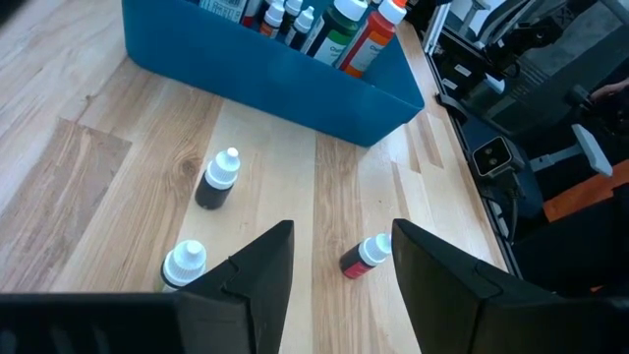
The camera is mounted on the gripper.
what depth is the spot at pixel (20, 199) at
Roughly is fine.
16 cm

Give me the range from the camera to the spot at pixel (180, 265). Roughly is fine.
14 cm

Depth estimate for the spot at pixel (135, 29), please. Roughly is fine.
22 cm

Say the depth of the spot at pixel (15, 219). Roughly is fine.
15 cm

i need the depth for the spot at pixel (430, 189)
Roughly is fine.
35 cm

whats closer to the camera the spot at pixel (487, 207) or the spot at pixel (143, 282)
The spot at pixel (143, 282)

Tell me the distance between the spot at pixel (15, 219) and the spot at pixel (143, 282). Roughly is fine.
7 cm

